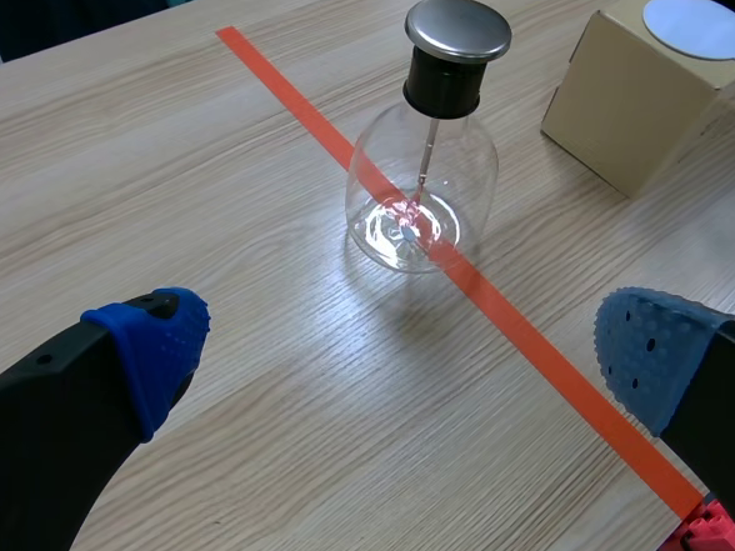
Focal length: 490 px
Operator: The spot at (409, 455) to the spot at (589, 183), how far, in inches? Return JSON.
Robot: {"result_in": 10.1}
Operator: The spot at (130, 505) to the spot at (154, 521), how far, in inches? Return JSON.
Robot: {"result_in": 0.6}
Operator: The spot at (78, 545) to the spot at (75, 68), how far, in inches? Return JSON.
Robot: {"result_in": 15.5}
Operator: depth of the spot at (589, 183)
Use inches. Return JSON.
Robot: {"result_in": 15.2}
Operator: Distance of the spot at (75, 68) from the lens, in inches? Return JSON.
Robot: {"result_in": 17.2}
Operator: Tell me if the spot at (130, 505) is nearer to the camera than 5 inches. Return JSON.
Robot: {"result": false}
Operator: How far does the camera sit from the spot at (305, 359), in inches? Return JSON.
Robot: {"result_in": 11.8}
